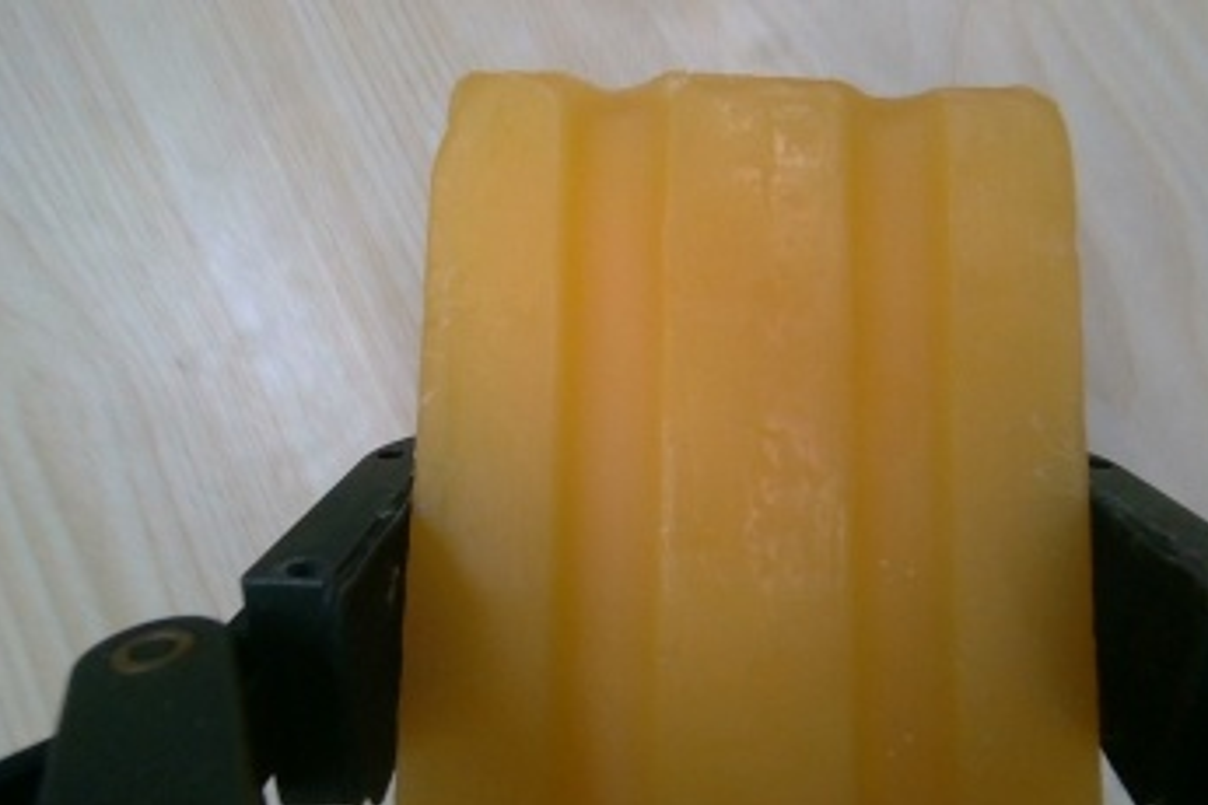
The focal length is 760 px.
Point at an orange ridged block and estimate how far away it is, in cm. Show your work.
Pixel: (751, 593)
Endpoints: (418, 456), (1083, 456)
Apparent size = 1083 - 418 = 665 px
Actual size ≈ 6.8 cm
Depth = focal length × actual size / apparent size = 760 × 6.8 / 665 = 7.8 cm
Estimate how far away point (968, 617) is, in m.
0.075
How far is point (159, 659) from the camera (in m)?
0.061
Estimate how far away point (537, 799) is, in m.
0.073
